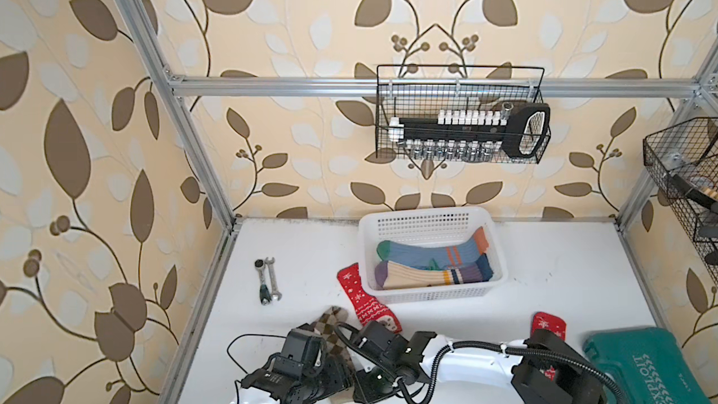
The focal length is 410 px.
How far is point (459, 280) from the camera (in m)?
1.063
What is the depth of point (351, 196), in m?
1.202
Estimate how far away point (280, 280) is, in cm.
109.0
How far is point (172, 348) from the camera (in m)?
1.003
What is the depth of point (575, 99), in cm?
97.9
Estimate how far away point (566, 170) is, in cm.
112.9
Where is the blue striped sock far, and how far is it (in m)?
(477, 244), 1.095 m
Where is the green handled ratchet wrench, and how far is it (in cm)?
(266, 297), 104.3 cm
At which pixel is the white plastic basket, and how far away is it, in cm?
(406, 255), 112.9 cm
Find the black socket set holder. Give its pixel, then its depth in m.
(524, 128), 0.851 m
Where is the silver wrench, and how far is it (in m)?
(269, 262), 1.133 m
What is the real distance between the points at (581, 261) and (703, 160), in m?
0.362
